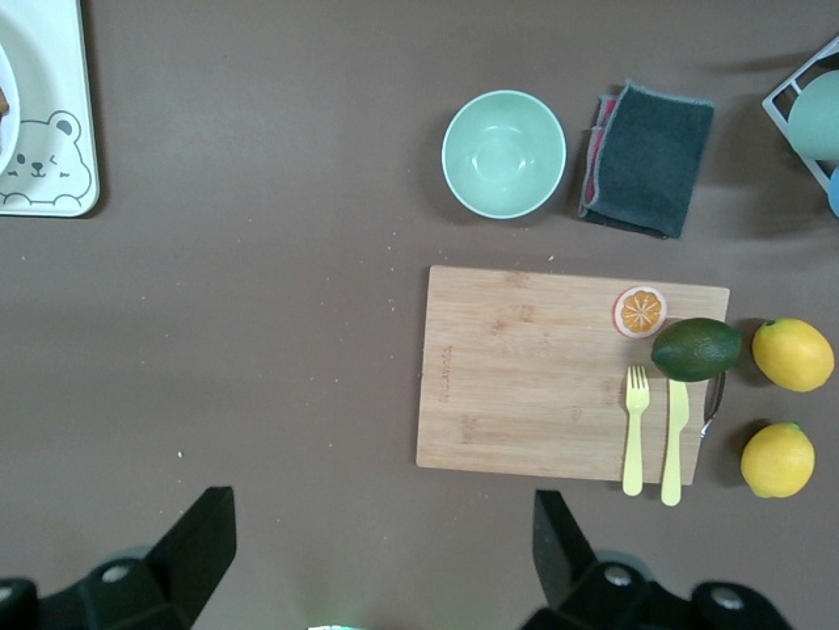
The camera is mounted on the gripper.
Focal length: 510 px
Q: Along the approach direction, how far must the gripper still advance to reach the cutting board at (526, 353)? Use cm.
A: 40.4 cm
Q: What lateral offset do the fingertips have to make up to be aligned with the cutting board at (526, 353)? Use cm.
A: right: 13.1 cm
